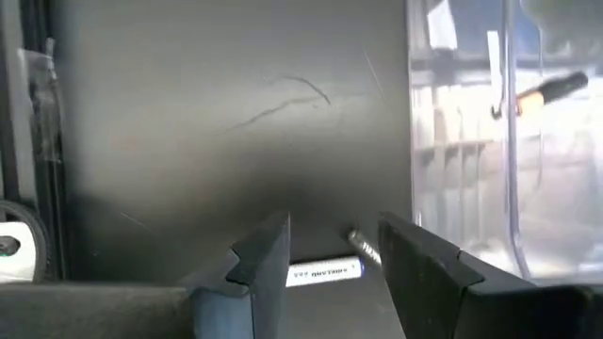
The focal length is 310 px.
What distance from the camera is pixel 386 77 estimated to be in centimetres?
17.4

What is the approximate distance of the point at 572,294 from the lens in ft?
0.118

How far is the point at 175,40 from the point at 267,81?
53 mm

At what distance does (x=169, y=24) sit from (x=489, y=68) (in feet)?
0.605

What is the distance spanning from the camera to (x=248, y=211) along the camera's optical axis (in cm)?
17.0

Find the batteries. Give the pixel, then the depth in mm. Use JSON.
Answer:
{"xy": [324, 273], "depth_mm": 176}

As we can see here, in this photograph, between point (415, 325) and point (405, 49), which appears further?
point (405, 49)

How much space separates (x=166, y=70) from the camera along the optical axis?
0.532 feet

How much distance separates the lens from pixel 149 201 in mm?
164

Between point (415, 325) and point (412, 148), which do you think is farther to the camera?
point (412, 148)

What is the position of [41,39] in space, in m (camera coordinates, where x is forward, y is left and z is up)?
(0.148, 0.129, 0.065)

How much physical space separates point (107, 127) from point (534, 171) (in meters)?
0.249

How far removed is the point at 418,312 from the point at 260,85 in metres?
0.135

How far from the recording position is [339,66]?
0.171 metres

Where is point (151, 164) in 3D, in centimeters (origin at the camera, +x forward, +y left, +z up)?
(16.4, 8.2, 0.4)

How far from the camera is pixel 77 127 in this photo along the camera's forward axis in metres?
0.158

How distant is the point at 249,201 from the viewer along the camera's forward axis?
0.558 feet
